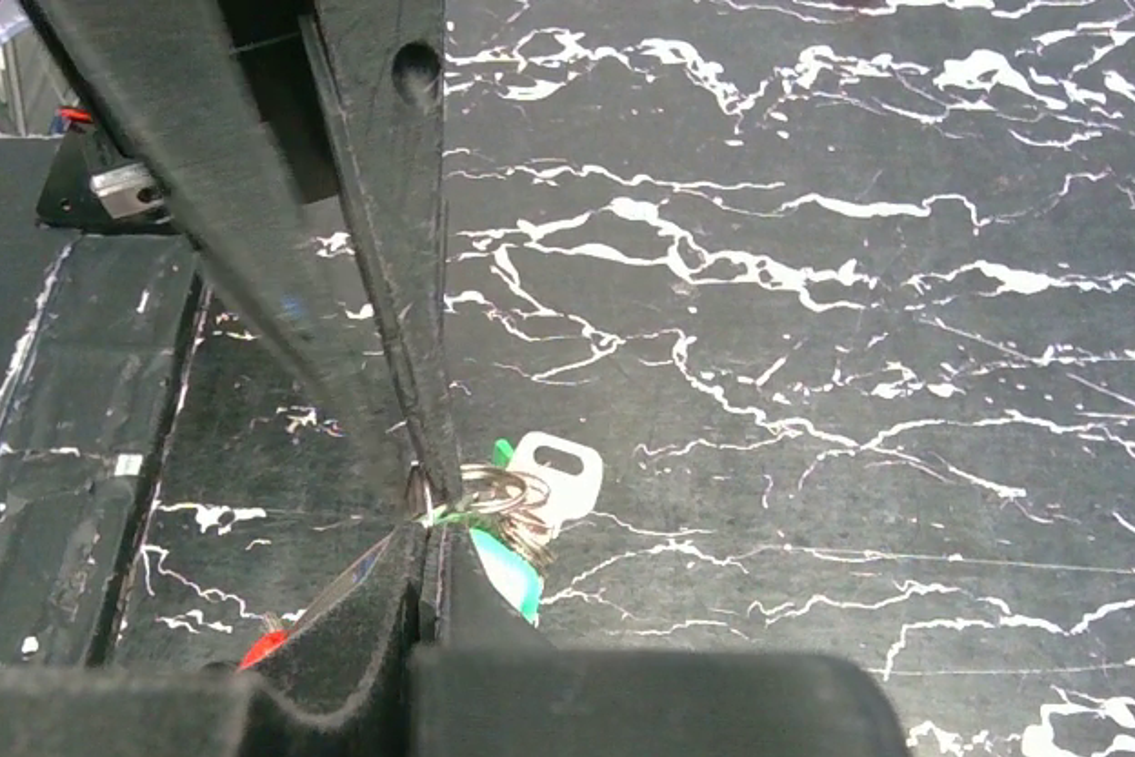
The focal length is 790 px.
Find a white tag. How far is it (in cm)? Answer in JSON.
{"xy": [573, 486], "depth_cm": 29.7}
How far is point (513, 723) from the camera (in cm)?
3.3
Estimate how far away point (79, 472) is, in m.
0.31
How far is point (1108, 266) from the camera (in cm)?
32.9
